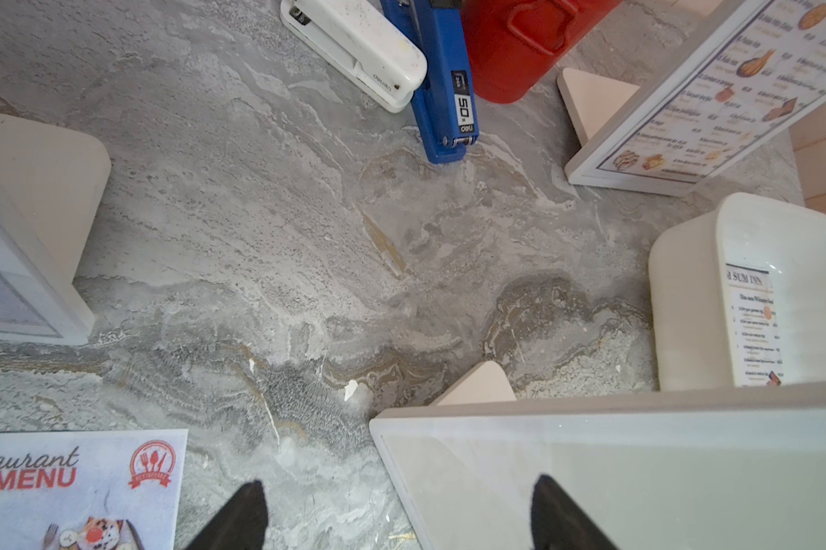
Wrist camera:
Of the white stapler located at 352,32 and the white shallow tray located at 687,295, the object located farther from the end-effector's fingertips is the white shallow tray.
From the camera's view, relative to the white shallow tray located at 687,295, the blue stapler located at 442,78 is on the left.
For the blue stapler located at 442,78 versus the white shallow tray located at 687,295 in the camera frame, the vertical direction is up.
